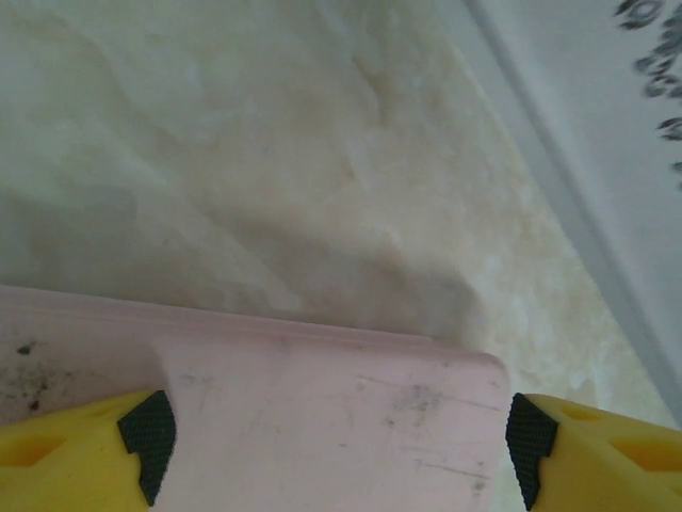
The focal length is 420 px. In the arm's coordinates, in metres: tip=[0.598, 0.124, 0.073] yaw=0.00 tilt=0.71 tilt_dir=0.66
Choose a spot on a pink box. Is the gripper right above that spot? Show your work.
Pink box: pixel (321, 417)
Where the gripper would land: (293, 385)
Error right in the picture ≈ 0.009 m
Error up in the picture ≈ -0.010 m
Picture right, in the arm's axes = (cos(yaw), sin(yaw)) = (cos(0.00), sin(0.00)) = (1.000, 0.000)
Picture up, in the arm's axes = (-sin(yaw), cos(yaw)) = (0.000, 1.000)
Move = error right · picture right + error up · picture up = 0.009 · (1.000, 0.000) + (-0.010) · (0.000, 1.000) = (0.009, -0.010) m
Goal = tip + move = (0.598, 0.124) + (0.009, -0.010) = (0.607, 0.114) m
Length of the move = √(0.009² + (-0.010)²) = 0.013 m
Lined up (within 0.02 m)? 0.013 < 0.02, so yes
